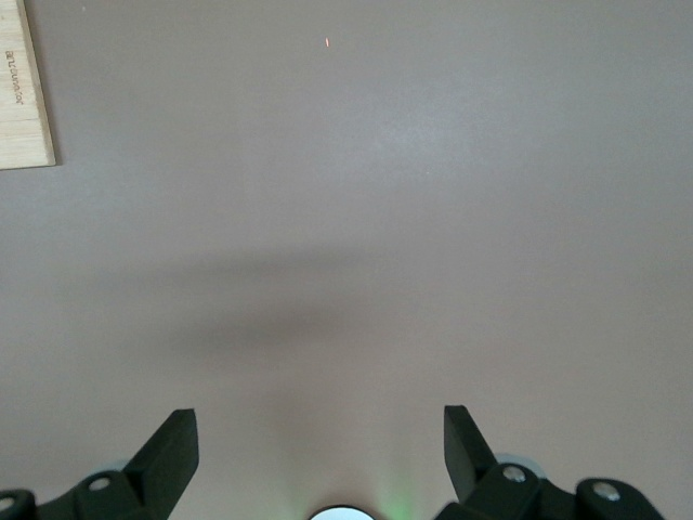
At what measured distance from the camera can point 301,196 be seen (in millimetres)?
618

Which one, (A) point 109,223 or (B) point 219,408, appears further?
(B) point 219,408

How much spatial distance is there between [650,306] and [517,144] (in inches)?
12.81

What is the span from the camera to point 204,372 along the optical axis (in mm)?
671

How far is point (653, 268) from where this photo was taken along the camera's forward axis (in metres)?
0.626

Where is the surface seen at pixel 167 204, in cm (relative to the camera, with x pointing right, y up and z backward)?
(-27.2, 8.6, -62.3)

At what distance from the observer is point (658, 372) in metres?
0.655

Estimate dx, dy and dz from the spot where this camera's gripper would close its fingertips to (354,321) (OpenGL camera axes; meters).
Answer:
(0.019, -0.032, -0.487)

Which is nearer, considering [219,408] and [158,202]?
[158,202]

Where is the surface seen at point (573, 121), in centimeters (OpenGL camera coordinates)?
(31.8, 19.9, -59.0)

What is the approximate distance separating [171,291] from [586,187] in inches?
25.25

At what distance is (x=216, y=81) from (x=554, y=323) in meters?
0.619

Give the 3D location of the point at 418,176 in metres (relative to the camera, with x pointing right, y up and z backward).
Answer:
(0.101, 0.124, -0.609)

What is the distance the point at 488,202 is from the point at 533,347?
0.785 ft

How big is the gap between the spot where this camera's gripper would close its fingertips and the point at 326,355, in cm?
50.6

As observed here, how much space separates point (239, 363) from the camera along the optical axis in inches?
26.25

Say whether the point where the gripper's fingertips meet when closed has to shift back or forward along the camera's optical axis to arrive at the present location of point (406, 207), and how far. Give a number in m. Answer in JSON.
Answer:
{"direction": "forward", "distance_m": 0.453}

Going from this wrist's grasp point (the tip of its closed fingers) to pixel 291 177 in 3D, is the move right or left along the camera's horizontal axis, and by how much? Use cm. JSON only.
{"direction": "left", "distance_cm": 7.3}

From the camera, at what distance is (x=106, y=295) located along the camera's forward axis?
0.650m

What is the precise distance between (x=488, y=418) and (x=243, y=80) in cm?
64.0

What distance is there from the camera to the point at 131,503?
96mm

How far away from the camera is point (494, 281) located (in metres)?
0.635

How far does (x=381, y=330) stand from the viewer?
25.68 inches
